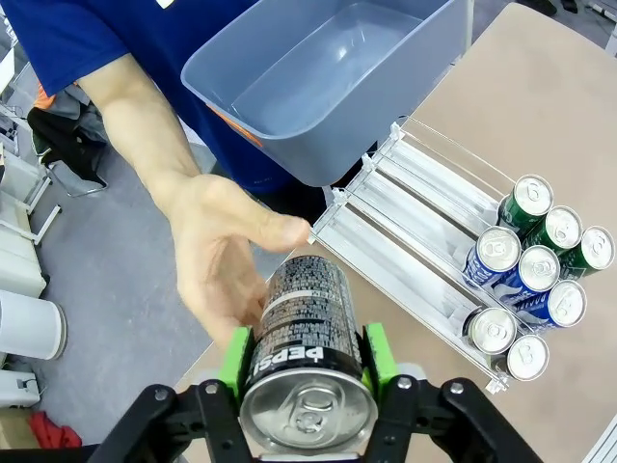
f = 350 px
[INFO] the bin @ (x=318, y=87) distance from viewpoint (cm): 38.4
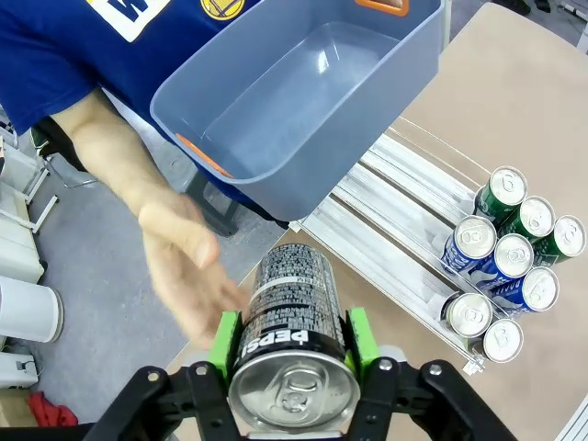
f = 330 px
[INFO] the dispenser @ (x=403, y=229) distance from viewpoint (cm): 50.0
